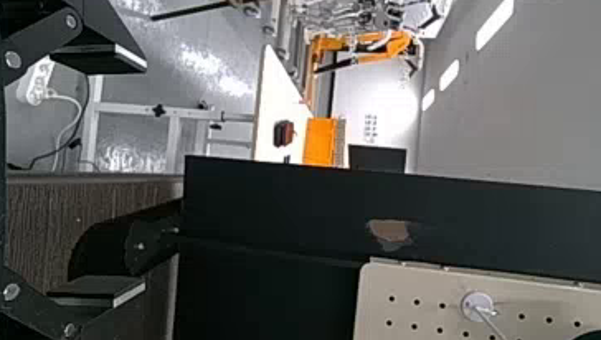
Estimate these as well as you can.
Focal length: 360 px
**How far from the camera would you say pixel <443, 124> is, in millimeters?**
4432 mm

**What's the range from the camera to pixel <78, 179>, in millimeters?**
345 mm

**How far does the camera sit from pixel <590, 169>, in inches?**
80.0 in

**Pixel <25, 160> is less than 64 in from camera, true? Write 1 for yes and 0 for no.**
1

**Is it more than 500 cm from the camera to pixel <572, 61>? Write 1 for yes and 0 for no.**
0

